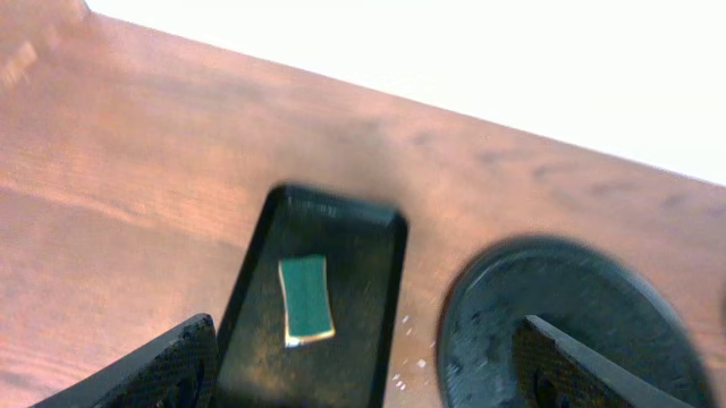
[request] Must the jaws be moved left so they line up with the green sponge at x=303, y=279? Yes or no?
[reply] Yes
[request] depth of the green sponge at x=303, y=279
[reply] 43.3 cm
